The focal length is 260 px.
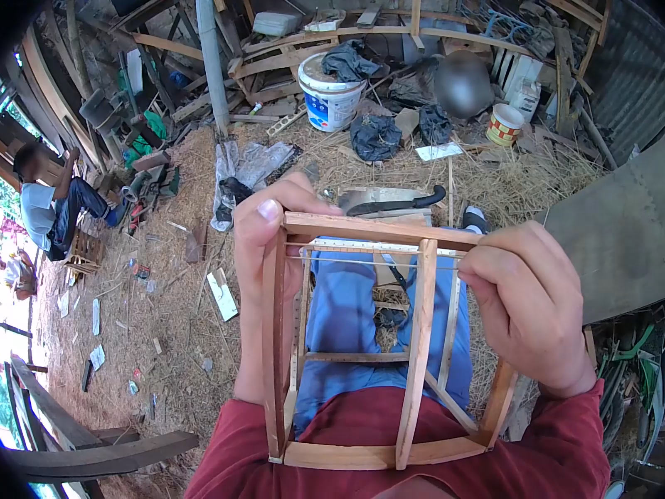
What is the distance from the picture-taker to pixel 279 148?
3.830ft

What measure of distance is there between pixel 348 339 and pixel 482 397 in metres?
0.69

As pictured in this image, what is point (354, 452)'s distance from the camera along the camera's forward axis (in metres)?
0.18

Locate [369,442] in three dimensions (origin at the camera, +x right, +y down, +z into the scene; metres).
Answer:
(0.037, 0.213, 0.221)

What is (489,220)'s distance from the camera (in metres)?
0.95

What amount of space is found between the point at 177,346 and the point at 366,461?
1069mm

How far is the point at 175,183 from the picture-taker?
113.3 cm

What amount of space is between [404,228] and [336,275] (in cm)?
34.6

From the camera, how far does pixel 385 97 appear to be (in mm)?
1240

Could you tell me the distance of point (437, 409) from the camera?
302 mm

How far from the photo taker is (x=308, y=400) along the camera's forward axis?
44.7 cm

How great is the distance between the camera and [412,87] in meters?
1.15

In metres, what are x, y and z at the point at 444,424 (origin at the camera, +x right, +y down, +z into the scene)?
(0.135, 0.217, 0.238)

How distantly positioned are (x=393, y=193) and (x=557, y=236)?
69.6 centimetres

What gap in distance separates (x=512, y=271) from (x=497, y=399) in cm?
16.2

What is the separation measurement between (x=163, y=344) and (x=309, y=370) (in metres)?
0.90

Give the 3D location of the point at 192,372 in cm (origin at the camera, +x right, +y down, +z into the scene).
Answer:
(-60.1, 51.0, 86.9)

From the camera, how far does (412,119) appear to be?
1.13 m
